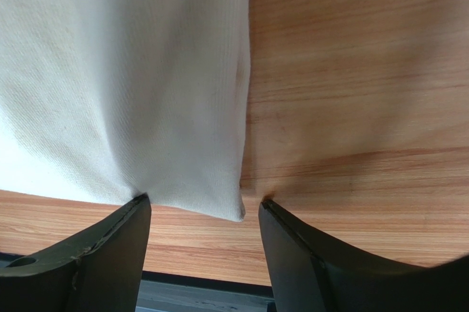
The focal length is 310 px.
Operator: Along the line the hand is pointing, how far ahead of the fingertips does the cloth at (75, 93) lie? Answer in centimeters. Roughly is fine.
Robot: 1 centimeter
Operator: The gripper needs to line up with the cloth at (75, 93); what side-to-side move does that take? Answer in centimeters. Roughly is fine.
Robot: 5 centimeters left
